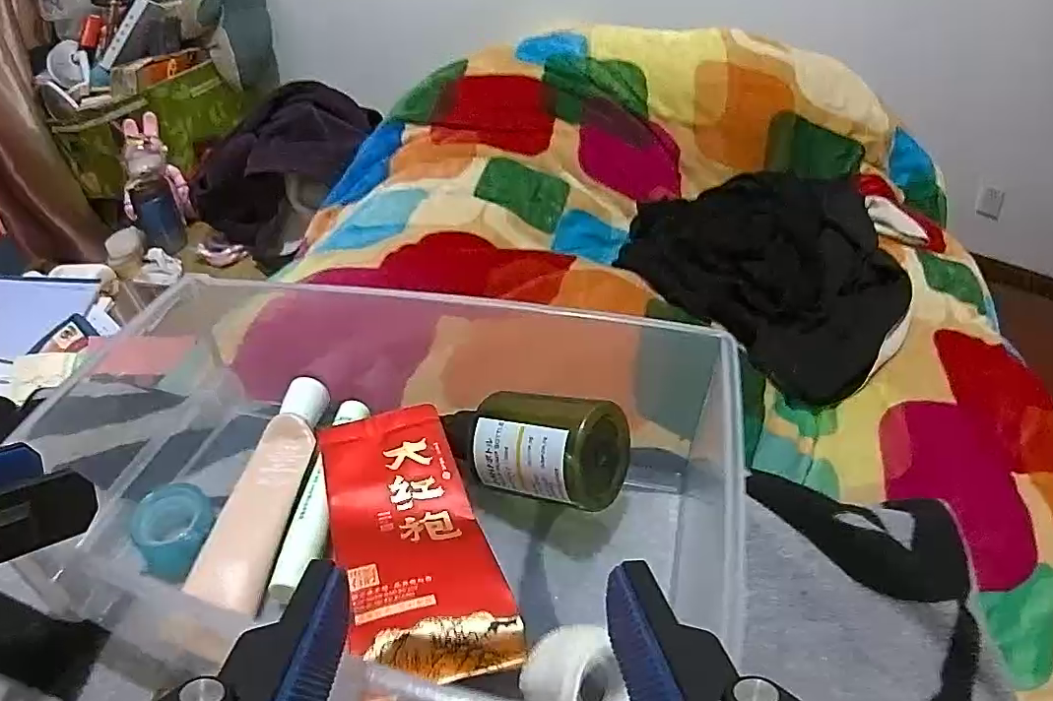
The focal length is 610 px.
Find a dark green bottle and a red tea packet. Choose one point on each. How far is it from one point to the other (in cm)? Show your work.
Dark green bottle: pixel (555, 451), depth ≈ 21.0 cm
Red tea packet: pixel (417, 533), depth ≈ 22.0 cm
Gap across the image ≈ 5.7 cm
Depth gap = 22.0 − 21.0 = 1.0 cm
Total distance = √(gap across the image² + depth gap²) = √(5.7² + 1.0²) = 5.8 cm
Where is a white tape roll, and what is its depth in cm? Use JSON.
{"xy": [569, 675], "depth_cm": 16.8}
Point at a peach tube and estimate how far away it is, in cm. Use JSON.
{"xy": [249, 523], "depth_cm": 23.3}
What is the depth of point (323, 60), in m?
1.55
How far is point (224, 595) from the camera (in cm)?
21.1
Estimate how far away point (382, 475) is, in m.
0.24
